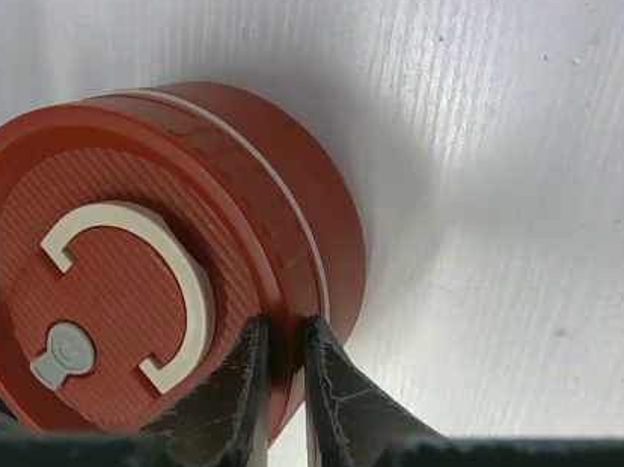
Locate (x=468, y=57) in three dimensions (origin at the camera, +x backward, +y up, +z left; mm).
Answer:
(-160, 47, -42)

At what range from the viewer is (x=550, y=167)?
0.160 meters

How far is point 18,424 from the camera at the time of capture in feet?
1.195

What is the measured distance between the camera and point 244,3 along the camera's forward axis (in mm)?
184

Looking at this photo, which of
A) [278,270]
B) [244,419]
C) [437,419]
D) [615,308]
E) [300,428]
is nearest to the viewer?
[244,419]

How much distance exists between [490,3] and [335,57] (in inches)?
1.79

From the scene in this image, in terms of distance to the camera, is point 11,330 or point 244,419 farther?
point 11,330

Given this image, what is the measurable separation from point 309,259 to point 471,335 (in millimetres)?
68

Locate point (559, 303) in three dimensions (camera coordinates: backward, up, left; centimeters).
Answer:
(-17.1, -2.0, -7.1)

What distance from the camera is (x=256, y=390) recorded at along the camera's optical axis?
0.095 m

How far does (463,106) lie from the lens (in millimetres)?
165

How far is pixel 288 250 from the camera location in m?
0.141

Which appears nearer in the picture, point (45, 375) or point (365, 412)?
point (365, 412)

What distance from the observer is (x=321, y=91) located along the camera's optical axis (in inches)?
7.15

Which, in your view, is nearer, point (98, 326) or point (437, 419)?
point (98, 326)

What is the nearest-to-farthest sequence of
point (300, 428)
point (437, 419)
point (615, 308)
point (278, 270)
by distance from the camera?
point (278, 270) < point (615, 308) < point (437, 419) < point (300, 428)

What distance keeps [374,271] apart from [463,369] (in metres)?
0.043

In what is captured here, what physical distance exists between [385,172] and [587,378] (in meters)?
0.086

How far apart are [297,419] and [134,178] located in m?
0.128

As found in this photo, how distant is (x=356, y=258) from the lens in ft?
0.582

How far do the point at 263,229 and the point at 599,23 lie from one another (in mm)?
95

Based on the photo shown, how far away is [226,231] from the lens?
14.2 cm

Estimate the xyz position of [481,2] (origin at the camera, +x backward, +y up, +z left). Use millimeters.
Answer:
(-154, 59, -43)
